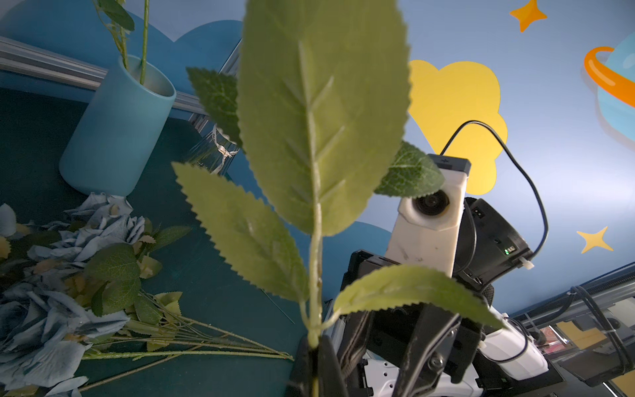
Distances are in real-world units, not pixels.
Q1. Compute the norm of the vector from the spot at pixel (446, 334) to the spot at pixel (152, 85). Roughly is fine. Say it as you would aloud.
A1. forty-four centimetres

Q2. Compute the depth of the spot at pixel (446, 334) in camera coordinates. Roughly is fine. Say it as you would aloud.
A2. fifteen centimetres

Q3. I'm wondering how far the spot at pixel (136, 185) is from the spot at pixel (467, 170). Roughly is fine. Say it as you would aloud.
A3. forty-nine centimetres

